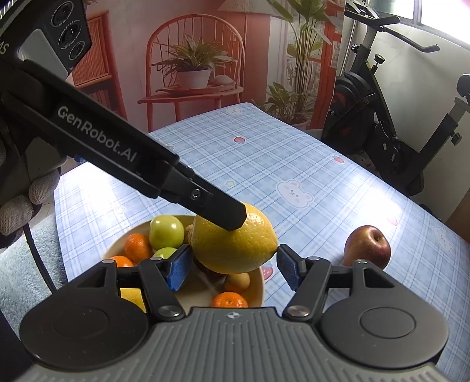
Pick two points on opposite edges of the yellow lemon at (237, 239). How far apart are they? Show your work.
True span ≈ 5.0 cm
Edges: (193, 251), (273, 230)
Span in the image = √((273 − 193)² + (251 − 230)²) = 83 px
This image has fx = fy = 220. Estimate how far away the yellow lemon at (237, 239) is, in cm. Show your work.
Depth = focal length × true span / span in the image = 220 × 5.0 / 83 = 13.3 cm
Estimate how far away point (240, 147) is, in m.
0.446
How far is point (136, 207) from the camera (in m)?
0.327
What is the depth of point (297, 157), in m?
0.420
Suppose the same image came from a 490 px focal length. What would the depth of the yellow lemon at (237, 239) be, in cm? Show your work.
Depth = focal length × true span / span in the image = 490 × 5.0 / 83 = 29.5 cm
